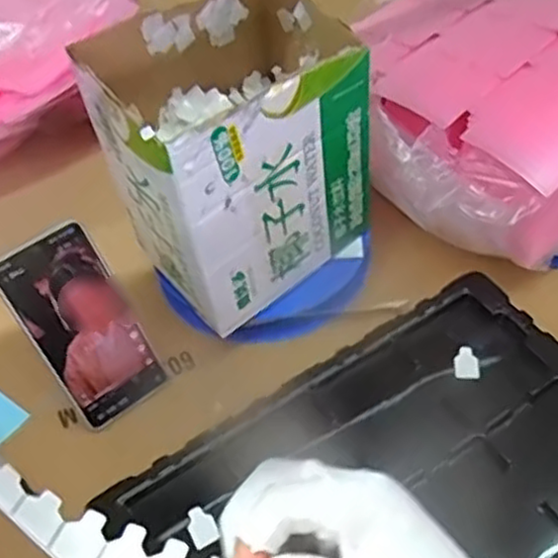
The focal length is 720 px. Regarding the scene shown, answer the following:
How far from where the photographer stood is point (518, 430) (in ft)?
1.725

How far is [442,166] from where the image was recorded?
56.4 centimetres

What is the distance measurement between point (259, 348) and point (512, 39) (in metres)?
0.360

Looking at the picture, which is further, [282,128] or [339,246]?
[339,246]

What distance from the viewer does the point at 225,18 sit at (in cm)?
60.7

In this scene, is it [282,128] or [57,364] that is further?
[57,364]

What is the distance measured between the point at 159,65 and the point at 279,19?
0.110 metres

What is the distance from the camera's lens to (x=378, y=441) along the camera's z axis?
53.6 cm

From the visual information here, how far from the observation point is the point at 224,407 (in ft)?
2.051

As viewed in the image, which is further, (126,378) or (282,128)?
(126,378)

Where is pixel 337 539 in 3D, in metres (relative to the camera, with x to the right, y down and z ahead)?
(0.024, 0.108, 0.296)

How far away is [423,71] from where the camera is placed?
64.5 cm

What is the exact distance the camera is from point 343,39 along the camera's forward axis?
548mm

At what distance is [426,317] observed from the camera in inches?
22.97

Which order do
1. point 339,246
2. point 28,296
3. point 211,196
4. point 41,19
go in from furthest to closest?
1. point 41,19
2. point 339,246
3. point 28,296
4. point 211,196

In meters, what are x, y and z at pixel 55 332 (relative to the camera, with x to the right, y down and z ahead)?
(-0.174, 0.042, 0.575)

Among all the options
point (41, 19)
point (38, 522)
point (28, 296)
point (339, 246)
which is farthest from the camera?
point (41, 19)

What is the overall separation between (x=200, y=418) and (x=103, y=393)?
82mm

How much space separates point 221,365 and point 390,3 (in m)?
0.403

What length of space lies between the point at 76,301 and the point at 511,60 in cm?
42.1

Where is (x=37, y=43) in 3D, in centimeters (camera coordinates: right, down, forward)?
(-27.7, -27.1, 85.5)

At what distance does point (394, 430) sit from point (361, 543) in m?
0.255

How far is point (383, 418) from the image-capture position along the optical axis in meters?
0.545
